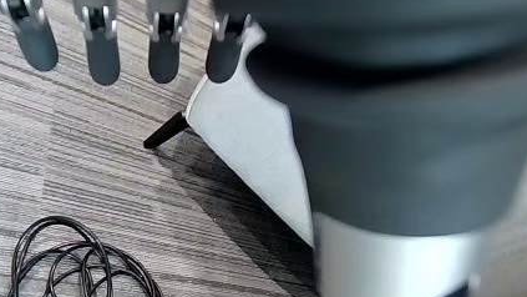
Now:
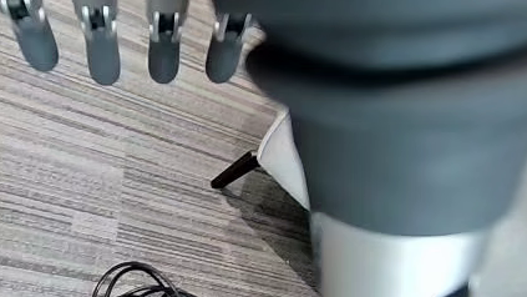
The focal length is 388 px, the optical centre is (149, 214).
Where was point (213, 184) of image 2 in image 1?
[146, 144]
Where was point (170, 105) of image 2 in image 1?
hidden
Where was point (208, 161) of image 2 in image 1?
[141, 121]
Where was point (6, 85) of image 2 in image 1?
out of view
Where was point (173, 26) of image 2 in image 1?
on the gripper
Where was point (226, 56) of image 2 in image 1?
on the gripper
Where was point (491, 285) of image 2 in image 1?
hidden
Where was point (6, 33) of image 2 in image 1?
out of view
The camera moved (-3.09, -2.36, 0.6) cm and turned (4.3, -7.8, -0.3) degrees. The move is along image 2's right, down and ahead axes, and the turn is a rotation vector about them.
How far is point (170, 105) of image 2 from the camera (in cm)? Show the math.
In image 1: hidden, so can't triangulate
Estimated depth ≈ 84.6 cm
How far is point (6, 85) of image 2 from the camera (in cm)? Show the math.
In image 1: out of view, so can't triangulate
Estimated depth ≈ 68.1 cm
